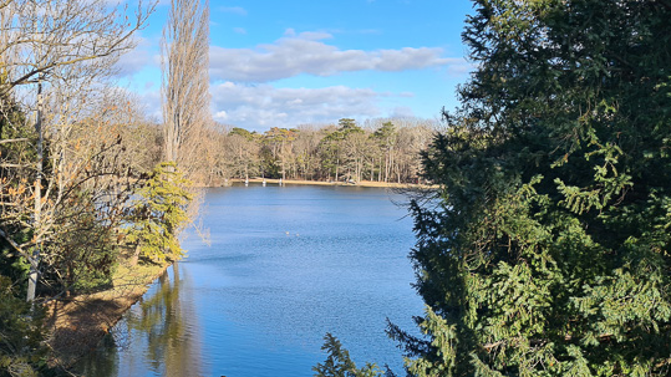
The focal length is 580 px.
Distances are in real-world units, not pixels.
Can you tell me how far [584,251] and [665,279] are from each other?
1.06 m

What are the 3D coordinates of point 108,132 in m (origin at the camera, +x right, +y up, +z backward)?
(-6.89, 1.70, -17.04)

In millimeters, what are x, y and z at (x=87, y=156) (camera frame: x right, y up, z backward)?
(-6304, 821, -14209)

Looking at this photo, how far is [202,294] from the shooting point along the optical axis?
1056 inches

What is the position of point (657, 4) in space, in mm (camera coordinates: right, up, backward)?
(4916, 2814, -9363)

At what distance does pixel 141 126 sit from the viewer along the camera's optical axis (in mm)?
31123

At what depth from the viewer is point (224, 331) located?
2149cm

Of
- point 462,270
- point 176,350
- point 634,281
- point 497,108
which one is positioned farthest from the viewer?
point 176,350

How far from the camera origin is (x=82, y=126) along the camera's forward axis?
15.4m

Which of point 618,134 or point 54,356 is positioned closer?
point 618,134

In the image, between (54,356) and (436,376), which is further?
(54,356)

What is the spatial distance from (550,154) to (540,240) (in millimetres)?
1568

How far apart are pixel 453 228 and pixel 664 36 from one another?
432 cm

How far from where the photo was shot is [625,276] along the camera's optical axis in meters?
7.73

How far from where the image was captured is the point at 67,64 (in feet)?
43.2

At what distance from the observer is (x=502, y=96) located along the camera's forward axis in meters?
11.5

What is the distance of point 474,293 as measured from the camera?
9335mm

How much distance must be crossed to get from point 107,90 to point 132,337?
29.5ft

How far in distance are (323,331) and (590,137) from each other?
47.6 ft

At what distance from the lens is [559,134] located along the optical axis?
944 centimetres

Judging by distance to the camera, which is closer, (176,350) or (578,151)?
(578,151)

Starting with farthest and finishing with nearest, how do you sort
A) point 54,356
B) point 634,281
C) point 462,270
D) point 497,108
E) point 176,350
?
point 176,350
point 54,356
point 497,108
point 462,270
point 634,281

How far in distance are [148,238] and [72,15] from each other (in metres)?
15.5
